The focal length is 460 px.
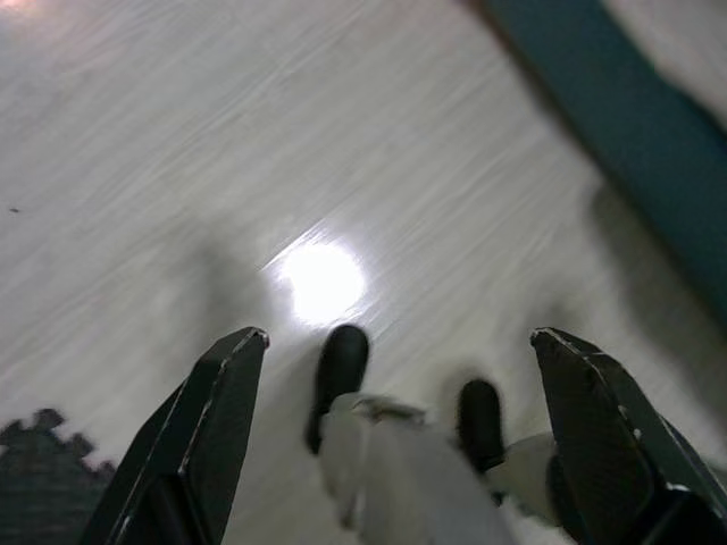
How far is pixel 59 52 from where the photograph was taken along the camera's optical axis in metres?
0.639

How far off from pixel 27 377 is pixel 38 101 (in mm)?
371

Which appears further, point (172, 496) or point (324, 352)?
point (324, 352)

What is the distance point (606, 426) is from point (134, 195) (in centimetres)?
67.9

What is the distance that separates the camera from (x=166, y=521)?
0.221ft

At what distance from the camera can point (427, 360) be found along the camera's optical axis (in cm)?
69.3

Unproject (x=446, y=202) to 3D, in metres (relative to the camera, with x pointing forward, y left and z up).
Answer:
(0.707, -0.123, 0.101)

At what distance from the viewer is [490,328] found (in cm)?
71.6

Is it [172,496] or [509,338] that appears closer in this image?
[172,496]

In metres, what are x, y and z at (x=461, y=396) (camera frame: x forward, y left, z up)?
(0.697, -0.143, -0.193)

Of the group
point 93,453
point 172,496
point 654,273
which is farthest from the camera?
point 654,273

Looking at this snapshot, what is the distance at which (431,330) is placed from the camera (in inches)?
27.38

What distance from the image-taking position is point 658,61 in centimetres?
50.8

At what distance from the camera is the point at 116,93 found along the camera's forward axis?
2.119ft

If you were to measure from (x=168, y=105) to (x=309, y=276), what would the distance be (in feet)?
1.026

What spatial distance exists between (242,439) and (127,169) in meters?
0.651

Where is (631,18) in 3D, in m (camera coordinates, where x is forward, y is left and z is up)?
(0.499, -0.286, 0.270)

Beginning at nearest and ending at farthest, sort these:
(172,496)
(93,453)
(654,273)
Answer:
(172,496)
(93,453)
(654,273)

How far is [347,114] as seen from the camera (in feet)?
2.258

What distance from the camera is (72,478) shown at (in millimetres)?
603

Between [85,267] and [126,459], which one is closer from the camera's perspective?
[126,459]

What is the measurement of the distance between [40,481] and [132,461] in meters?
0.699

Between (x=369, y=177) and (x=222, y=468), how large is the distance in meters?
0.632
